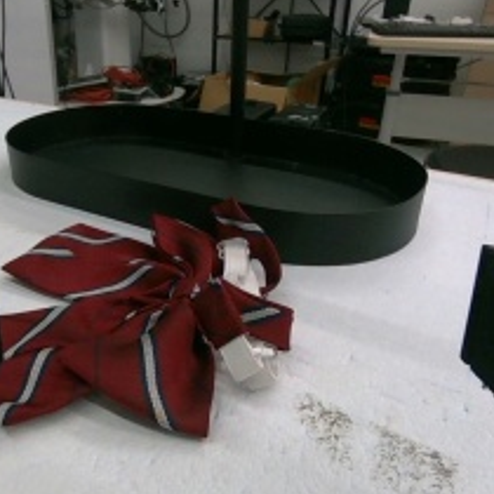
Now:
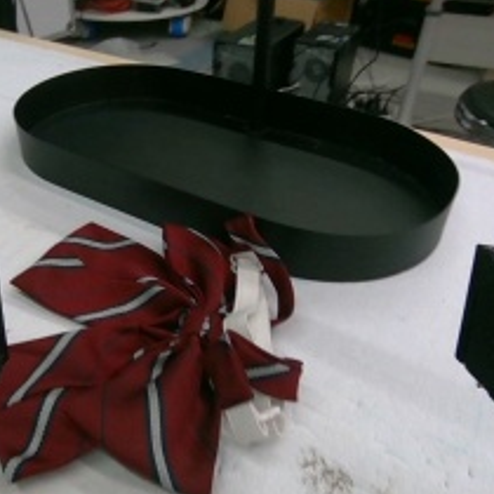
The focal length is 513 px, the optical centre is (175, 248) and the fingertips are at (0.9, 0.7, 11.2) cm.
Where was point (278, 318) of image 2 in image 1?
[267, 286]
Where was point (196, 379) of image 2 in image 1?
[189, 333]
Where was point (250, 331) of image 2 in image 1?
[241, 286]
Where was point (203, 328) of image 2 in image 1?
[194, 291]
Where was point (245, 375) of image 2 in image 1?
[239, 316]
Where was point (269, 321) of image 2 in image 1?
[258, 285]
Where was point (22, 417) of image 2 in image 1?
[15, 368]
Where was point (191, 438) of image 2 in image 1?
[186, 384]
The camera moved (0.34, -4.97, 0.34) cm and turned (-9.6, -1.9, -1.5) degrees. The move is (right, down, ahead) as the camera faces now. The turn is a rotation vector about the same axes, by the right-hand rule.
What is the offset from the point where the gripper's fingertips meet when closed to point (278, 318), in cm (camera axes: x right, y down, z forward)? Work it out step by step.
In image 1: (267, 286)
Lens distortion: small
With the camera's turn undone = (267, 286) rotated by (9.6, 1.9, 1.5) degrees = (285, 202)
Shift in y = 202 - 318 = -116 px
Pixels from centre = 202 - 248 = -46 px
Depth = (focal length × move down - pixels from centre × move ahead) / shift = (513 × (-4.97) - (-46) × 0.34) / (-116) = (-2549.61 - (-15.64)) / (-116) = -2533.97 / (-116) = 21.8 cm
Right of the camera = (x - centre x) × depth / focal length = (278 - 175) × 21.8 / 513 = 4.4 cm
Down from the camera = (y - centre y) × depth / focal length = (318 - 248) × 21.8 / 513 = 3.0 cm
Offset = (right, down, depth) - fingertips = (4.4, 3.0, 21.8) - (0.9, 0.7, 11.2) = (3.5, 2.3, 10.6) cm
Between the fingers? no
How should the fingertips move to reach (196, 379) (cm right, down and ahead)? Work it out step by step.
In image 1: (189, 333)
Lens distortion: small
With the camera's turn undone = (189, 333) rotated by (9.6, 1.9, 1.5) degrees = (205, 247)
Shift in y = 247 - 379 = -132 px
Pixels from centre = 247 - 248 = -1 px
Depth = (focal length × move down - pixels from centre × move ahead) / shift = (513 × (-4.97) - (-1) × 0.34) / (-132) = (-2549.61 - (-0.34)) / (-132) = -2549.27 / (-132) = 19.3 cm
Right of the camera = (x - centre x) × depth / focal length = (196 - 175) × 19.3 / 513 = 0.8 cm
Down from the camera = (y - centre y) × depth / focal length = (379 - 248) × 19.3 / 513 = 4.9 cm
Offset = (right, down, depth) - fingertips = (0.8, 4.9, 19.3) - (0.9, 0.7, 11.2) = (-0.1, 4.2, 8.1) cm
Between the fingers? no
